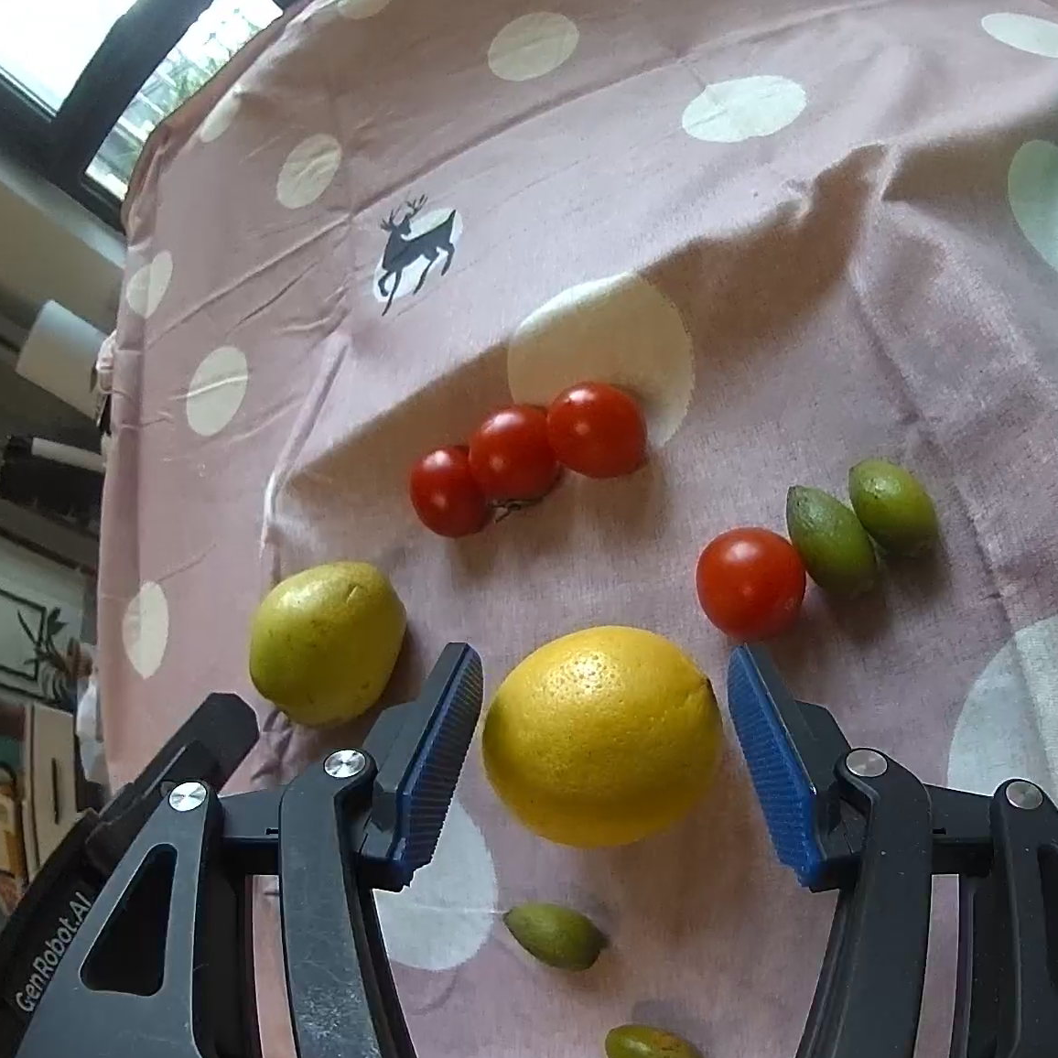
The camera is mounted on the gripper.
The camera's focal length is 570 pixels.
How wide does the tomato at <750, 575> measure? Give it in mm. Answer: 25 mm
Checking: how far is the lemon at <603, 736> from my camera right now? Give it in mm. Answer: 99 mm
